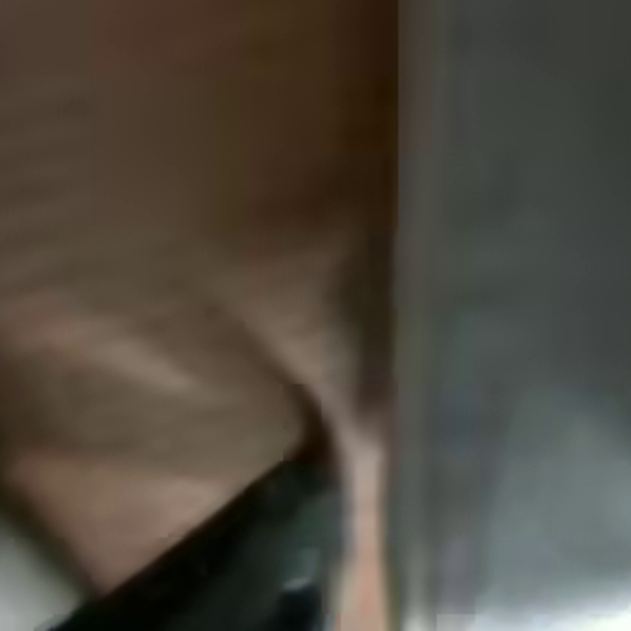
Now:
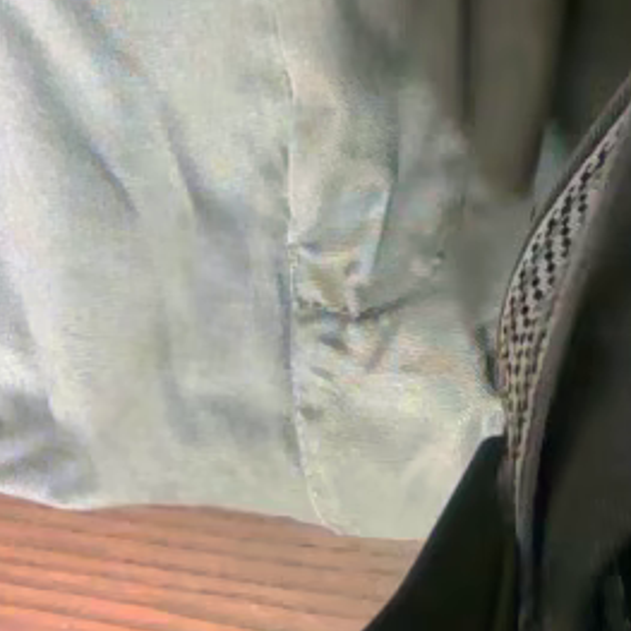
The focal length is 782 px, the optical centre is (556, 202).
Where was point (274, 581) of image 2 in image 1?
out of view
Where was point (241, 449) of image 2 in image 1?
out of view
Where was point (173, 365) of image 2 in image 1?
out of view
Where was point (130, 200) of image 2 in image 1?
out of view
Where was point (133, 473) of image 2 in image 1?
out of view
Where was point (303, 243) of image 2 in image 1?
out of view
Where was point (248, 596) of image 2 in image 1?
out of view
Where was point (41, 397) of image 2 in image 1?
out of view
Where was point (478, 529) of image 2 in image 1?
on the gripper
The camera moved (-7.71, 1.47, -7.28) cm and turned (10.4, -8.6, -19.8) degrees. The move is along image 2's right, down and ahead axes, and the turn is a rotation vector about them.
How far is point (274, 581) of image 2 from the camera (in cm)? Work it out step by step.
Match in image 1: out of view, so can't triangulate
Estimated depth ~ 20.4 cm
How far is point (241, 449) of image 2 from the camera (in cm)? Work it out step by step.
Match in image 1: out of view, so can't triangulate
Estimated depth ~ 15.2 cm
